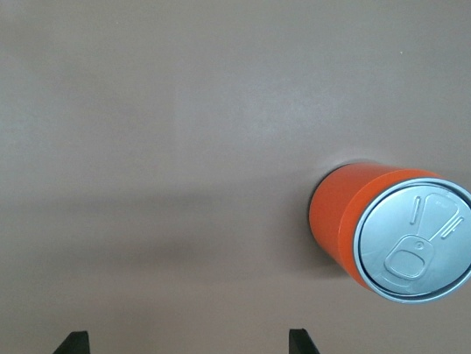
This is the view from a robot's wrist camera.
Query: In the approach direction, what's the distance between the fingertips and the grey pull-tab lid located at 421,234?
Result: 0.260 meters
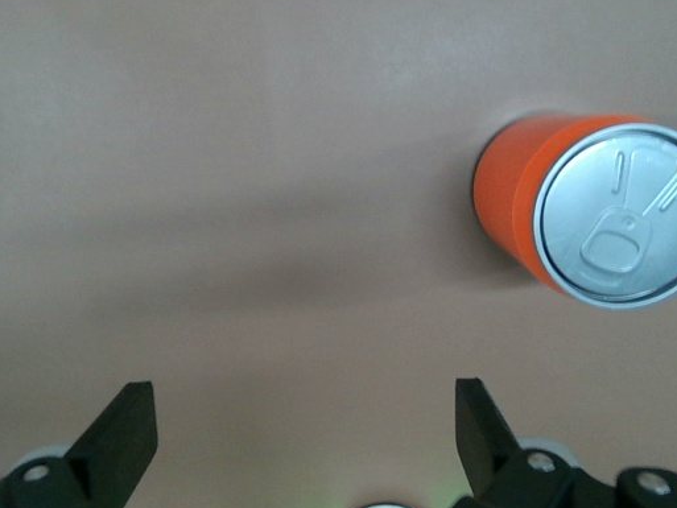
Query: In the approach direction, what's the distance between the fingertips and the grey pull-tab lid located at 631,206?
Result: 0.280 meters
